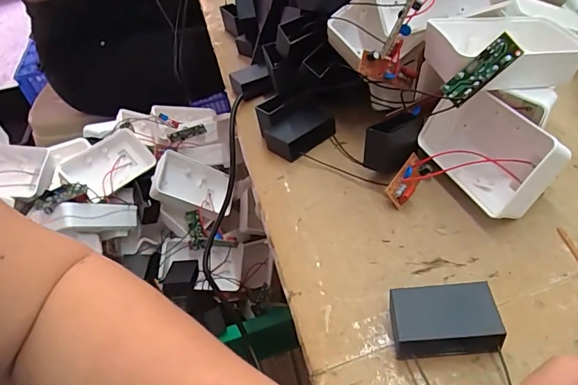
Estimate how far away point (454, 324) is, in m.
0.20
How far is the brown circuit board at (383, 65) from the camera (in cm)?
30.2
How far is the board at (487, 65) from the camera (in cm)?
24.1
